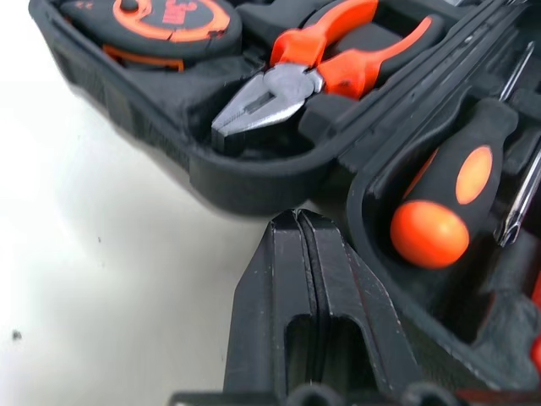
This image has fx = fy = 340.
How far off is point (299, 290) from whoever took this picture?
[a] 0.04 meters
[b] 0.06 meters
-> b
What is the depth value of point (467, 97)?
[a] 0.22 meters
[b] 0.13 meters
-> b
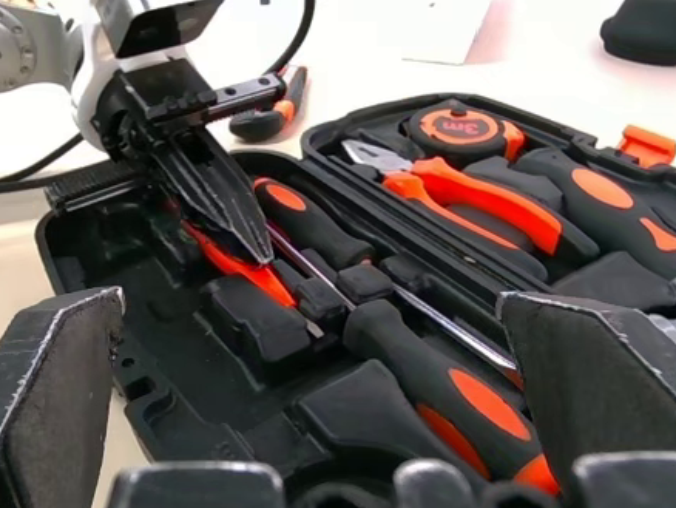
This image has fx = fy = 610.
How far off is point (368, 267) from whoever took this picture?
[a] 0.82 meters
[b] 0.26 meters
[c] 0.38 meters
[d] 0.56 meters
-> b
What is the depth value of point (263, 323)?
[a] 0.33 meters
[b] 0.23 meters
[c] 0.16 meters
[d] 0.11 meters
-> b
